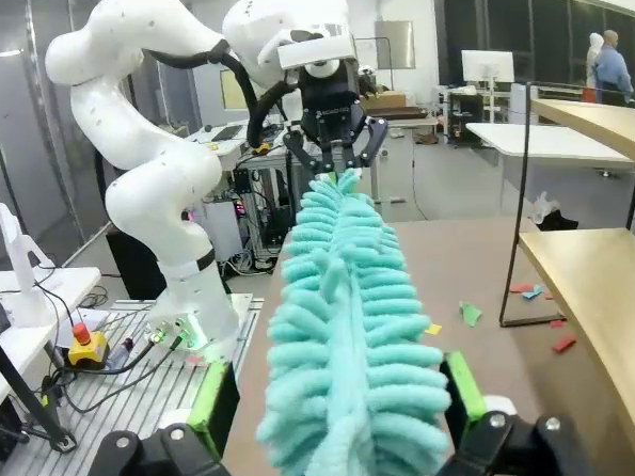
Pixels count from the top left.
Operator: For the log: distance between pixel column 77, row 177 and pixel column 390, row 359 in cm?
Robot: 405cm
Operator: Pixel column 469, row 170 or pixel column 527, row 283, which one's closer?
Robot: pixel column 527, row 283
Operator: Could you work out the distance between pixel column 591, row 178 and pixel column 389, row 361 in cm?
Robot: 398cm
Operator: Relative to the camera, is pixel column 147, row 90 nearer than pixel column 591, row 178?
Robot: nope
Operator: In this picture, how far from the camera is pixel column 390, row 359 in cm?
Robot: 13cm
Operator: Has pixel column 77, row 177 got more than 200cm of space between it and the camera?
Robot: yep
